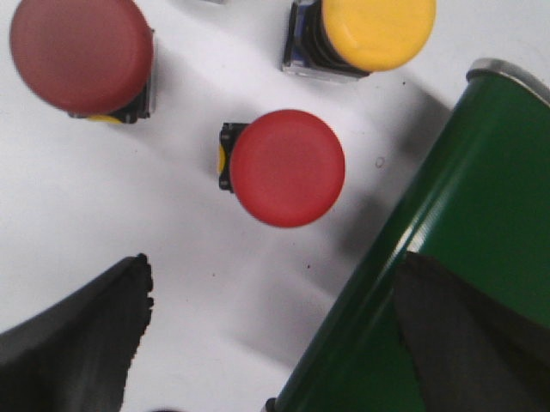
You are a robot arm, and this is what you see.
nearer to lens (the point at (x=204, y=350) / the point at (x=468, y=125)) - The point at (x=468, y=125).
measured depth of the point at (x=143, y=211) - 8.0 inches.
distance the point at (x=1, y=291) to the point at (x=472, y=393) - 7.8 inches.
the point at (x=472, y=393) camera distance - 3.1 inches.
